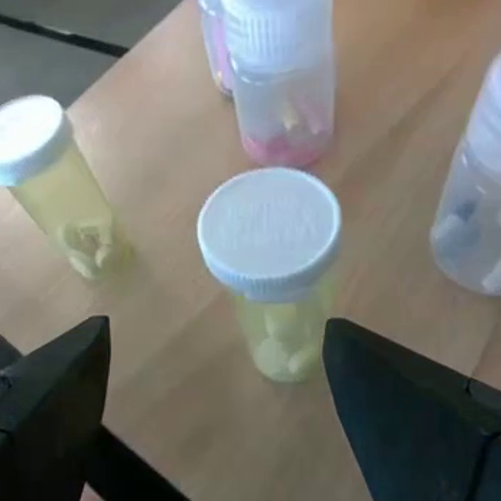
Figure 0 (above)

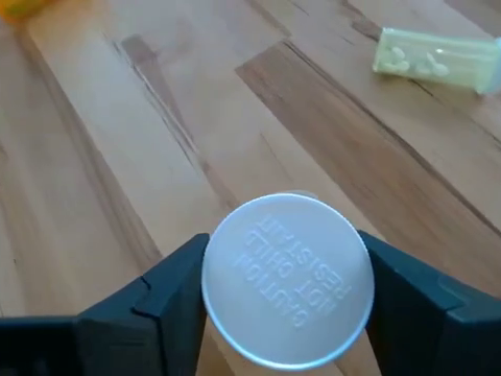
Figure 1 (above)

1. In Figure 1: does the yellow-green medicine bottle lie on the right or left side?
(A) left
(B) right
(B)
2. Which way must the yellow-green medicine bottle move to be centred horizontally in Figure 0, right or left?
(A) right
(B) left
(A)
